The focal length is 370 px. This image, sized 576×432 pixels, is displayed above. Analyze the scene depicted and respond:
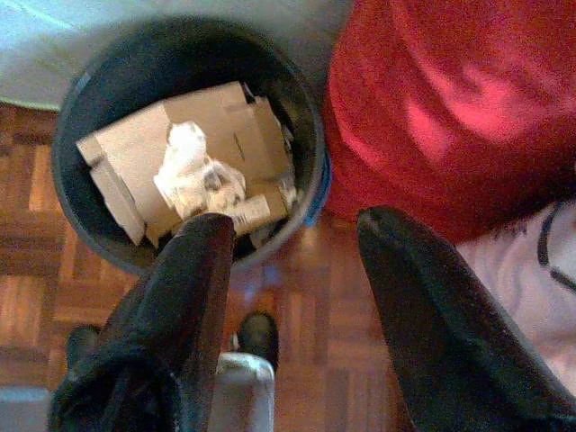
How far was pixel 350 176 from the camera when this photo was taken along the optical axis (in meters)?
0.465

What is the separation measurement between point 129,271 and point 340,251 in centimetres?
37.6

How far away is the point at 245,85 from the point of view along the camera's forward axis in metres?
0.479

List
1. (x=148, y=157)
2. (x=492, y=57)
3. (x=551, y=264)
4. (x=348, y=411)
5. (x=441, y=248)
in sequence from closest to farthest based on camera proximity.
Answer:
(x=441, y=248) → (x=492, y=57) → (x=551, y=264) → (x=148, y=157) → (x=348, y=411)

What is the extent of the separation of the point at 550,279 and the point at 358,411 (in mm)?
429

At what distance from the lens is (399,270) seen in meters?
0.077

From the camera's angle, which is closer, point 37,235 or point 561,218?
point 561,218

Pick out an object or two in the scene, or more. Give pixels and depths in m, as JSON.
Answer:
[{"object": "bin", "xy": [85, 85], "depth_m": 0.411}]

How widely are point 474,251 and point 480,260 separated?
0.015 m

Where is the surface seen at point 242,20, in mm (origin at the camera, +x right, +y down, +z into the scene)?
(-48, -220, 412)

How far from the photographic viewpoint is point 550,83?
0.610 ft

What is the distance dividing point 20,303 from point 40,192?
0.209 m

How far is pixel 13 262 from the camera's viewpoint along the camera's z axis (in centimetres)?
67.9

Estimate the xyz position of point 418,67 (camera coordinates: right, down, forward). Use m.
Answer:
(0.085, -0.093, 0.232)

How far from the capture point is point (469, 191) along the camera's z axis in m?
0.381

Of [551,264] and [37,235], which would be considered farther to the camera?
[37,235]

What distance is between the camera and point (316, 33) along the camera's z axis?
0.432 metres

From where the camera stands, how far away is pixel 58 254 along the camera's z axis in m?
0.678
